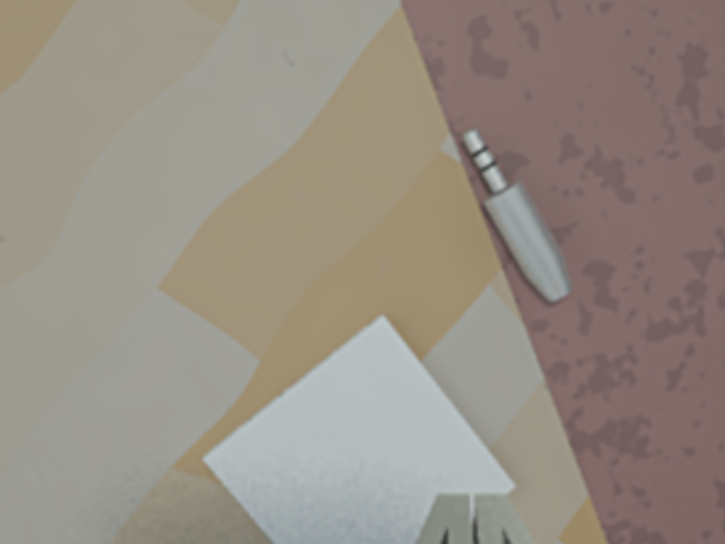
Let me know whether the plug at pixel x=522, y=226 is farther from the camera than 400 mm.
a) Yes
b) No
b
What's the camera depth reading for point x=255, y=25?
a) 100 mm
b) 239 mm
c) 155 mm
b
Along the viewing direction, how far away is the tile at pixel x=353, y=466?
a) 243 mm
b) 120 mm
a
What's the depth to point x=544, y=444?
a) 1001 mm
b) 126 mm
c) 502 mm
d) 252 mm
d
Please report the distance between the lens and point x=314, y=464.
a) 27 mm
b) 242 mm
c) 117 mm
d) 57 mm
b
Could you estimate how far point x=84, y=116 is from the camera?
a) 150 mm
b) 235 mm
c) 370 mm
d) 580 mm
b
